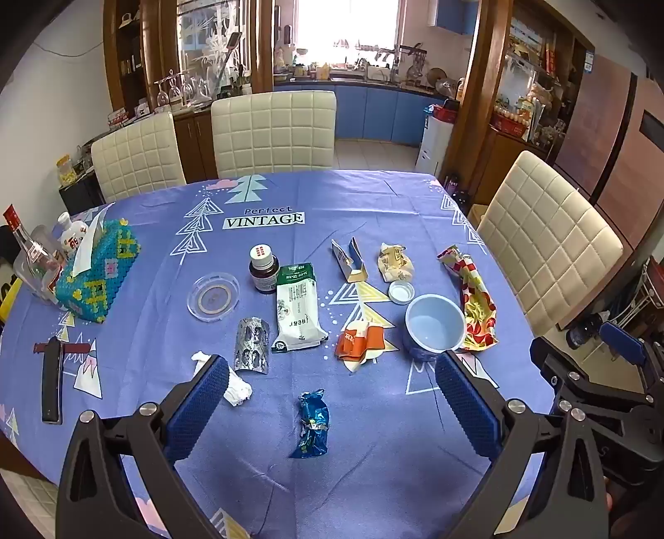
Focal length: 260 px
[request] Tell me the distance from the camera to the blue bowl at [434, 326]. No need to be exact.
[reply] 14 inches
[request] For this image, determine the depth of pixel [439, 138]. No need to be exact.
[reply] 68 inches
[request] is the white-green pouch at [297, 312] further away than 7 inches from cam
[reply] yes
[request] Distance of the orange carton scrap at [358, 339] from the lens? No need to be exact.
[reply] 12 inches
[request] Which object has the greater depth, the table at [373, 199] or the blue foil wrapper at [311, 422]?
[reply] the table
